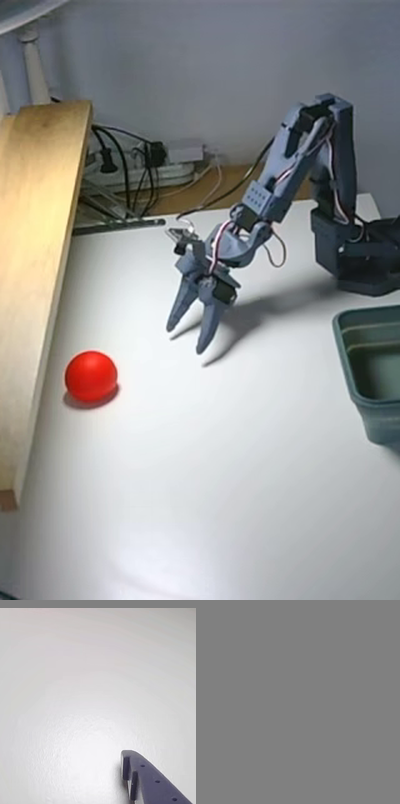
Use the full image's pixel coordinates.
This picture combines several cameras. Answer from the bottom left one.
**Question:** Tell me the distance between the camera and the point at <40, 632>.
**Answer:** 6.3 in

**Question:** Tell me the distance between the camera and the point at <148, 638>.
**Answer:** 6.3 in

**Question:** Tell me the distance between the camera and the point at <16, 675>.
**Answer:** 5.9 in

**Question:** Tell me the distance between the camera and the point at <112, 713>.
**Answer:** 5.6 in

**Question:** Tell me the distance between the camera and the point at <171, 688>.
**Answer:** 5.8 in

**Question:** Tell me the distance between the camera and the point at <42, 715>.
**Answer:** 5.6 in

